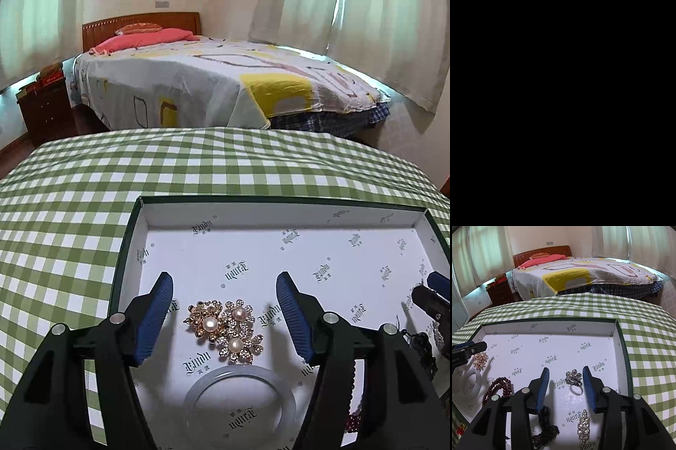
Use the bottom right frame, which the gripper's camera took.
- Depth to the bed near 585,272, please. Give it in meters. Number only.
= 0.402
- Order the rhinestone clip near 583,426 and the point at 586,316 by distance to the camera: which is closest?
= rhinestone clip near 583,426
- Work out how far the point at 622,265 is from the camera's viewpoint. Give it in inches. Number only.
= 27.5
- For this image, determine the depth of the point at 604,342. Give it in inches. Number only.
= 6.7
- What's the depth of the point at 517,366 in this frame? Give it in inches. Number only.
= 6.3
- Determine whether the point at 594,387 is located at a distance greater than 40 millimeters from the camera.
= yes
